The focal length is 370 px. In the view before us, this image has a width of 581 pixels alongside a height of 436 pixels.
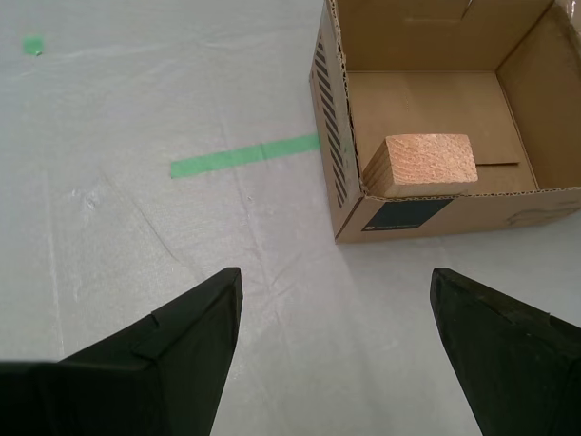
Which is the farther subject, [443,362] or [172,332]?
[443,362]

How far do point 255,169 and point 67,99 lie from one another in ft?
0.674

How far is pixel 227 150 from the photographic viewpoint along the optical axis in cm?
38.2

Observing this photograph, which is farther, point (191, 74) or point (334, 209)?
point (191, 74)

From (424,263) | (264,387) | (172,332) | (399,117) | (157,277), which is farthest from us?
(399,117)

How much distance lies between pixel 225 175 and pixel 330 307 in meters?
0.161

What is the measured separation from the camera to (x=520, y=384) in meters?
0.068

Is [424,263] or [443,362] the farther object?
[424,263]

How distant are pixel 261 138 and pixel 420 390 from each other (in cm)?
28.0

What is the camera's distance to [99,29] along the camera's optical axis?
42.5cm

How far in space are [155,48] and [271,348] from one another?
0.345 metres

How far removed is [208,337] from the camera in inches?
3.12

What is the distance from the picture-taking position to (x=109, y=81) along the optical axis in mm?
400

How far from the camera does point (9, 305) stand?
0.305 meters

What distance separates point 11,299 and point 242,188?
0.694ft

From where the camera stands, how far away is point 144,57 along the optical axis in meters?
0.415

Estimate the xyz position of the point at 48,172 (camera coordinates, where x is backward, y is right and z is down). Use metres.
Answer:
(-0.355, -0.226, -0.042)

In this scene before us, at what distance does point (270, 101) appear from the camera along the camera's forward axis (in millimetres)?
409

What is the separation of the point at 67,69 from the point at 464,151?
1.310 ft

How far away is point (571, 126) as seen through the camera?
1.130ft

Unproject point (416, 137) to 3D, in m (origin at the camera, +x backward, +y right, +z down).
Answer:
(-0.252, 0.085, -0.054)

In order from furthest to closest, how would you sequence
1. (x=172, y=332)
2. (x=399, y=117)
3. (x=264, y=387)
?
(x=399, y=117), (x=264, y=387), (x=172, y=332)

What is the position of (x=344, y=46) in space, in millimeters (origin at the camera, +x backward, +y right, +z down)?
(-387, 56, -177)
